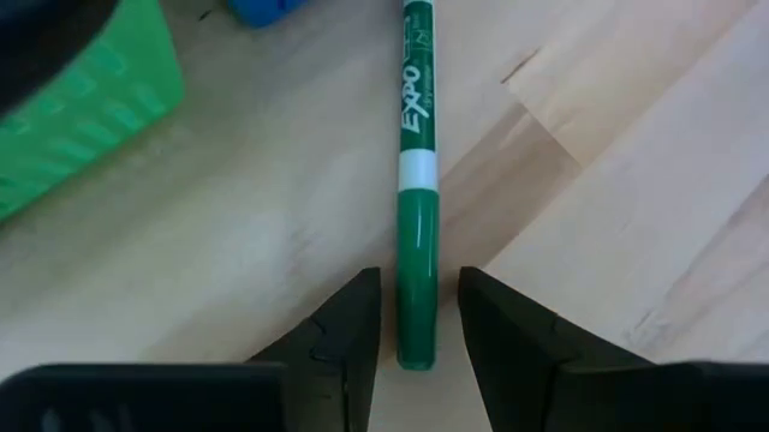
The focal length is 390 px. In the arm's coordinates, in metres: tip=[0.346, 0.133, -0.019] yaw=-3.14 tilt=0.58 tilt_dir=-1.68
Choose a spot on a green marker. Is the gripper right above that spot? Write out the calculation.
Green marker: pixel (417, 180)
Where the gripper would land: (422, 287)
Gap right in the image ≈ -0.003 m
Gap up in the image ≈ 0.028 m
Image right, in the arm's axes = (cos(yaw), sin(yaw)) = (cos(-3.14), sin(-3.14)) = (-1.000, -0.002)
Image up, in the arm's axes = (-sin(yaw), cos(yaw)) = (0.002, -1.000)
Move = gap right · image right + gap up · image up = -0.003 · (-1.000, -0.002) + 0.028 · (0.002, -1.000) = (0.003, -0.028) m
Target = tip + move = (0.346, 0.133) + (0.003, -0.028) = (0.349, 0.105) m
Distance to move = √(0.003² + (-0.028)²) = 0.028 m
Lined up (within 0.02 m)? 0.028 ≥ 0.02, so no
